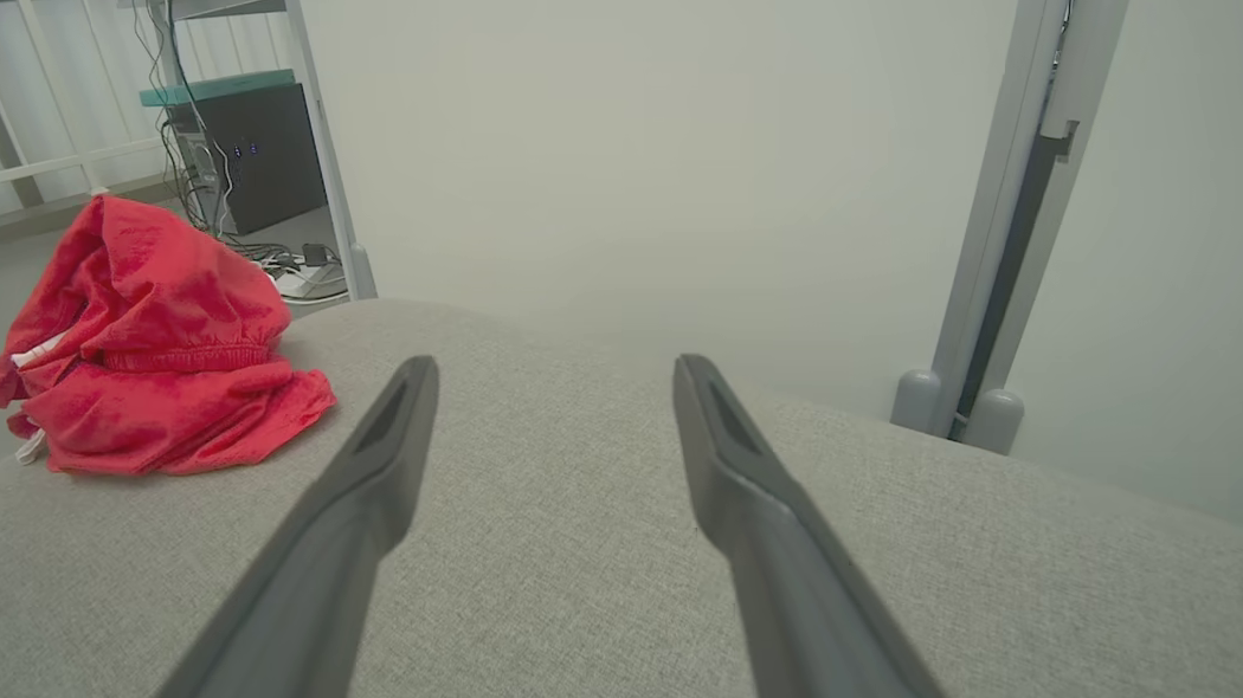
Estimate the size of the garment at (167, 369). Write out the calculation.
Actual span ≈ 16.4 cm
Edges: (105, 472), (237, 255)
Span in the image = √((237 - 105)² + (472 - 255)²) = 254 px
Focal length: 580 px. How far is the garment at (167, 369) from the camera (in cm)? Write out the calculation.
Distance = focal length × actual span / span in the image = 580 × 16.4 / 254 = 37.4 cm
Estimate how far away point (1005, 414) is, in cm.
58.4
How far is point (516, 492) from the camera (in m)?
0.318
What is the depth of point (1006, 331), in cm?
56.3
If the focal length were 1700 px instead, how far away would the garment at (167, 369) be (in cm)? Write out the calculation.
Distance = focal length × actual span / span in the image = 1700 × 16.4 / 254 = 109.8 cm
